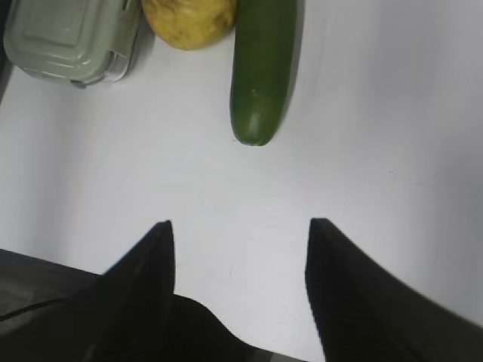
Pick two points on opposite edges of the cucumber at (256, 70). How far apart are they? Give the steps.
Real size ~ 4.4 cm
Endpoints: (233, 68), (290, 74)
Apparent size = sqrt((290 - 233)**2 + (74 - 68)**2) = 57 px
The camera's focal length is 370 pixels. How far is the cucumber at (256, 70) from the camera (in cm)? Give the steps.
Distance = focal length * real size / apparent size = 370 * 4.4 / 57 = 28.6 cm
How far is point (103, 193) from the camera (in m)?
0.343
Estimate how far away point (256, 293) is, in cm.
30.4
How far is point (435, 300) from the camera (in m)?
0.271
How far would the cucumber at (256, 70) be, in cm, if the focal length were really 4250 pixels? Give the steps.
Distance = focal length * real size / apparent size = 4250 * 4.4 / 57 = 328.1 cm
